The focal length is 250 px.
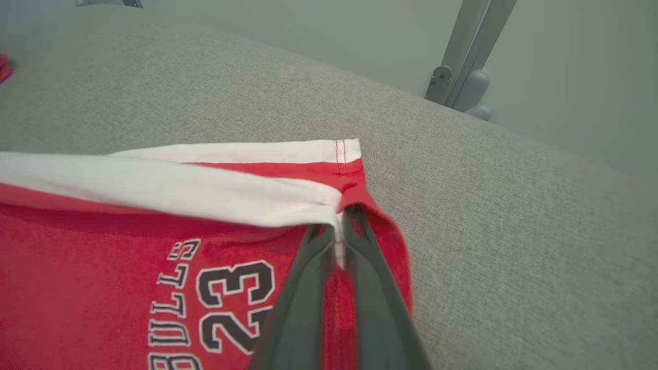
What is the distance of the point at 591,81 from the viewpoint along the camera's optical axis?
1.215ft

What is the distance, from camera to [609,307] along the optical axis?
5.47 inches

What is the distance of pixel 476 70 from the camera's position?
0.447 m

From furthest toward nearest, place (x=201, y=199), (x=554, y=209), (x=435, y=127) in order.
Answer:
(x=435, y=127) > (x=554, y=209) > (x=201, y=199)

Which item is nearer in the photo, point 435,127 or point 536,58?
point 435,127

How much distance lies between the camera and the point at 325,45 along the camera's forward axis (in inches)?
22.00

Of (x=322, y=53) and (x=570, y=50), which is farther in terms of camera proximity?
(x=322, y=53)

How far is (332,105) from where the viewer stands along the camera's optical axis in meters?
0.225

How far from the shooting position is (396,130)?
0.211 metres

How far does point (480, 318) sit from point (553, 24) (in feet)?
1.451

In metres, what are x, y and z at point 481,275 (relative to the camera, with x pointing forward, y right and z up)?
(0.146, 0.089, -0.054)

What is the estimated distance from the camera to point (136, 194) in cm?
12.7

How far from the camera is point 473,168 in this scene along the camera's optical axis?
7.58 inches

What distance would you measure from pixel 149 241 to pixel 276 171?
8.4 centimetres

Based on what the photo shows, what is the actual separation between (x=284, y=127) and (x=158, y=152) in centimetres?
9.4

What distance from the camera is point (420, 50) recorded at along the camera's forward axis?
468 mm

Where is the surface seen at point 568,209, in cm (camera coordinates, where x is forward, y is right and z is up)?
(17.7, 17.2, -1.9)

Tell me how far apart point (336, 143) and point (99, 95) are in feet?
0.715

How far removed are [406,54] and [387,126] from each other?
35.1 centimetres

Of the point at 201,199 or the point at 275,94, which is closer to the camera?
the point at 201,199

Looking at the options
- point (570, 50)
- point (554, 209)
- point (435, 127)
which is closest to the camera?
point (554, 209)

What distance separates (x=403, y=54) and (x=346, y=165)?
1.344 ft

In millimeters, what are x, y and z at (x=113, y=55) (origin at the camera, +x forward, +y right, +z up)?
(257, -225, 134)
